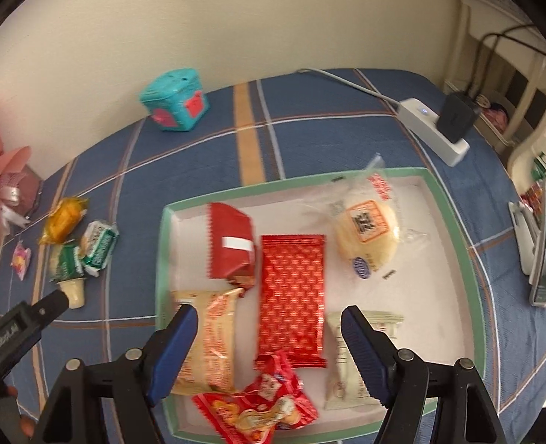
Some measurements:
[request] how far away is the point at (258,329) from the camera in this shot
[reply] The point at (258,329) lies at roughly 176 millimeters from the camera.
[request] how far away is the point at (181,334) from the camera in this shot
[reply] The point at (181,334) lies at roughly 85 millimeters from the camera.
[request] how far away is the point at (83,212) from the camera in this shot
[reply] The point at (83,212) lies at roughly 276 millimeters from the camera.
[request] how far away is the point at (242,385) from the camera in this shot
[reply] The point at (242,385) lies at roughly 161 millimeters from the camera.
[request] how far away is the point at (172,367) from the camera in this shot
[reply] The point at (172,367) lies at roughly 69 millimeters from the camera.
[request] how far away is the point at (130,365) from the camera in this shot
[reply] The point at (130,365) lies at roughly 58 millimeters from the camera.
